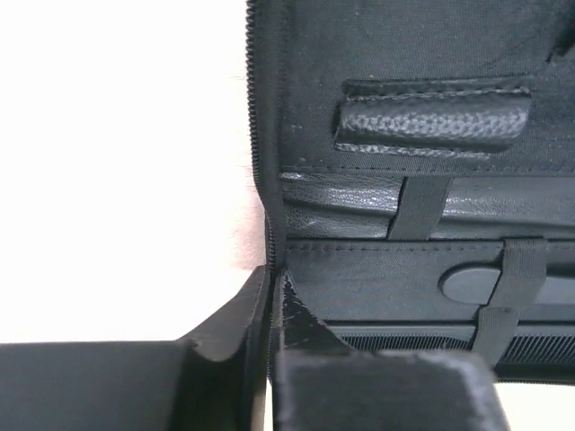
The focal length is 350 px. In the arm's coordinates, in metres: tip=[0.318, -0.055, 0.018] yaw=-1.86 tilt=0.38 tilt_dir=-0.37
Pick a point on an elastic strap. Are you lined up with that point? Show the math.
Elastic strap: pixel (424, 193)
Going straight down, the gripper lands at: (274, 265)
Gap right in the picture ~ 0.055 m
Gap up in the picture ~ 0.039 m
Picture right, in the arm's axes = (cos(yaw), sin(yaw)) = (cos(-1.86), sin(-1.86)) = (-0.285, -0.958)
Picture up, in the arm's axes = (-sin(yaw), cos(yaw)) = (0.958, -0.285)
Move = gap right * picture right + gap up * picture up = 0.055 * (-0.285, -0.958) + 0.039 * (0.958, -0.285) = (0.022, -0.064) m
Target = tip + move = (0.318, -0.055) + (0.022, -0.064) = (0.340, -0.119) m
Distance to move = sqrt(0.022**2 + (-0.064)**2) = 0.068 m
Lined up (within 0.02 m)? 0.068 >= 0.02, so no
